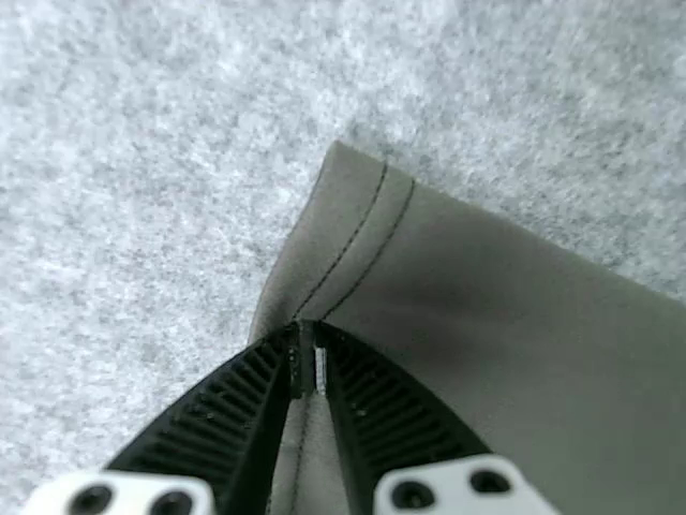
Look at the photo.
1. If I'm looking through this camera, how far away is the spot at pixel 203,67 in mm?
~100 millimetres.
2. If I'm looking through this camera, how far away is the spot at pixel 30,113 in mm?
~103 millimetres.
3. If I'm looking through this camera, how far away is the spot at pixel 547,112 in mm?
~104 millimetres.
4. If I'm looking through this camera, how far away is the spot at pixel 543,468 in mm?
~137 millimetres.
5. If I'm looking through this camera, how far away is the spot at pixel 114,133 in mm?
~105 millimetres.
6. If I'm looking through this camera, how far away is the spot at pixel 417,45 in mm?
~99 millimetres.
